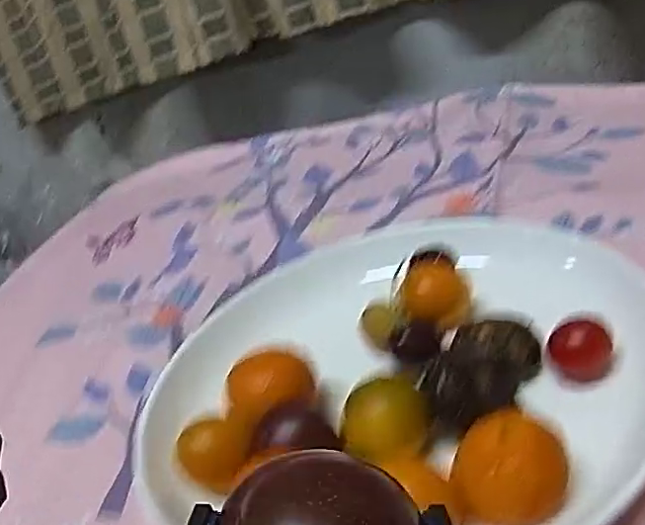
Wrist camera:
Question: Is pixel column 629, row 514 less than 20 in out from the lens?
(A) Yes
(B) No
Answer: A

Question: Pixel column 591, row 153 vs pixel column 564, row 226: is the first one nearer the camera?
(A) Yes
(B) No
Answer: B

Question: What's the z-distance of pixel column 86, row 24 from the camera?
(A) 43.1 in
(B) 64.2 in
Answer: A

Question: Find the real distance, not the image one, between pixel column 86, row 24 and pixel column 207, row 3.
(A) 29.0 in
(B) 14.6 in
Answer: B

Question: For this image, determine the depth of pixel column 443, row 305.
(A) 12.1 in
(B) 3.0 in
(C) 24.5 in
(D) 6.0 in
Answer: A

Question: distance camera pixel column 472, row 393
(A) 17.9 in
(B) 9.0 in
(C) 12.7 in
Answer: B

